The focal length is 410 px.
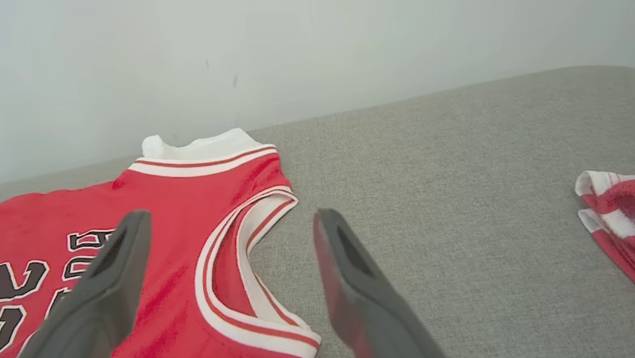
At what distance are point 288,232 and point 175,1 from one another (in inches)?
14.59

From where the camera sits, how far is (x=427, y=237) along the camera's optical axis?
0.29m

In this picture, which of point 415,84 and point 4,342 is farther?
point 415,84

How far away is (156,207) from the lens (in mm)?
346

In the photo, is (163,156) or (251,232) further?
(163,156)

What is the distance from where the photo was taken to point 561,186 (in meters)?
0.31

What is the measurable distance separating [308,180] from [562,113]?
0.752ft

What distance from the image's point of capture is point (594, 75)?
461mm

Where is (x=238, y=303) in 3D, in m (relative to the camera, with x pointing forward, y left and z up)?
(0.245, 0.048, -0.076)

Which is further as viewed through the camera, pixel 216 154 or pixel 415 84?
pixel 415 84

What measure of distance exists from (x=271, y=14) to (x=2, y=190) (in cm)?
41.0

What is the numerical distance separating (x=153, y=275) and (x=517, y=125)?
0.33m

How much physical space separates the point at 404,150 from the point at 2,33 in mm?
545

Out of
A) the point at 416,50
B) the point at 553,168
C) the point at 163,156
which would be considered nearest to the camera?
the point at 553,168

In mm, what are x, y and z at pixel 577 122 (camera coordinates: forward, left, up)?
(380, -214, 47)

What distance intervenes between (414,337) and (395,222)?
22.8 centimetres

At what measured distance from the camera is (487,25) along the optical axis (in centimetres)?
57.7

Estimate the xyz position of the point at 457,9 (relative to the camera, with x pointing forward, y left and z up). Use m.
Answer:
(0.559, -0.176, 0.216)

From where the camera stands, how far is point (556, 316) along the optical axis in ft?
0.78

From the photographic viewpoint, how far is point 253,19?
531mm

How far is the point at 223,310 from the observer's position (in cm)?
23.7

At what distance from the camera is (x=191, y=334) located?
238 millimetres

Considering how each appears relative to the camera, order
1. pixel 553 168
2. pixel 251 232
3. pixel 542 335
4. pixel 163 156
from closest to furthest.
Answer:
pixel 542 335
pixel 251 232
pixel 553 168
pixel 163 156
